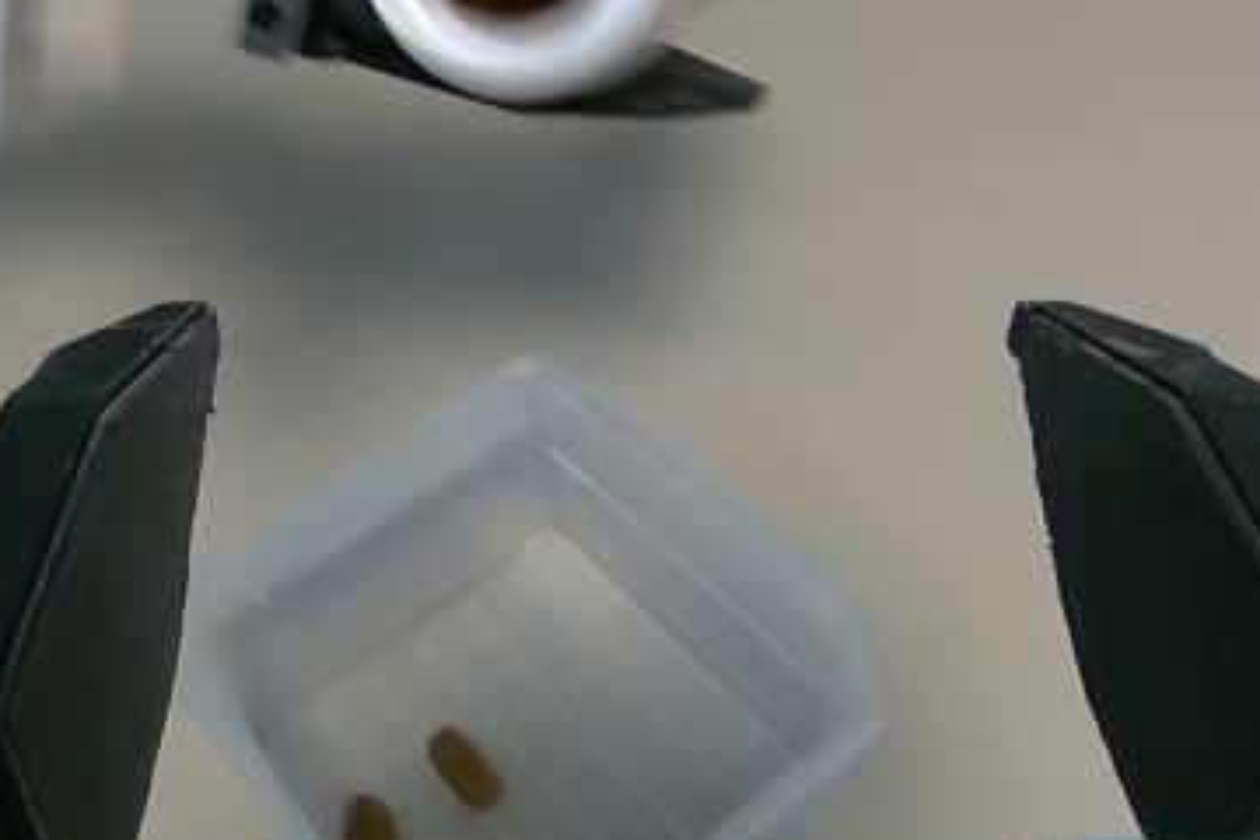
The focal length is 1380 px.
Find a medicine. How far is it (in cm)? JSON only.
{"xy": [474, 782], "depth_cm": 27.9}
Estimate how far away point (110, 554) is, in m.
0.096
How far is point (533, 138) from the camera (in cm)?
46.5
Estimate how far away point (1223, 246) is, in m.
0.373
